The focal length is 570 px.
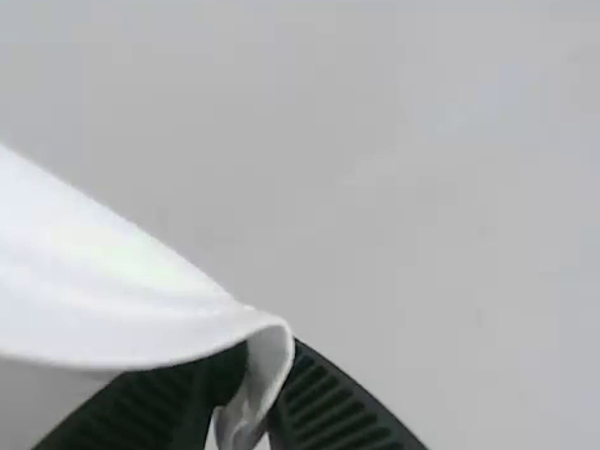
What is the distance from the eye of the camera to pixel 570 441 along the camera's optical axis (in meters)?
0.416

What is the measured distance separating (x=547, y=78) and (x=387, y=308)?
19.2cm

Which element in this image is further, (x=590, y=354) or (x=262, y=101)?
(x=590, y=354)

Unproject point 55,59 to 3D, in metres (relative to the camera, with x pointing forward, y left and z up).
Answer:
(0.352, 0.151, 0.102)

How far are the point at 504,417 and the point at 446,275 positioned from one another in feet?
0.364

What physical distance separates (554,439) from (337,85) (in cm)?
29.3

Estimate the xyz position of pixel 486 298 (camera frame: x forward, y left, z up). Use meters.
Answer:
(0.402, -0.130, -0.051)

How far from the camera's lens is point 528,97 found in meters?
0.397

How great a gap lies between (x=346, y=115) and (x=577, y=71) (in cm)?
16.6

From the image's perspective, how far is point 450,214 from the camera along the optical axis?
1.296 ft

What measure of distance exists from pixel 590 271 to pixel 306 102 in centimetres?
23.3

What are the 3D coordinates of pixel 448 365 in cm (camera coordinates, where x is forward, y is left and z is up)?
(40.3, -10.3, -9.8)

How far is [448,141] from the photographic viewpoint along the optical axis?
0.391 m

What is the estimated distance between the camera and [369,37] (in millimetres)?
378

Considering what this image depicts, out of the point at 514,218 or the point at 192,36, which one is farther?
the point at 514,218

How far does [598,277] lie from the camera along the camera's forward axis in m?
0.412

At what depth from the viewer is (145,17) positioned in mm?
356

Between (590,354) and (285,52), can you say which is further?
(590,354)

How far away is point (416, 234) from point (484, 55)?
129 mm

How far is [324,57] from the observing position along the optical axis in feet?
1.229

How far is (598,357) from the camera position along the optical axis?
0.415 m
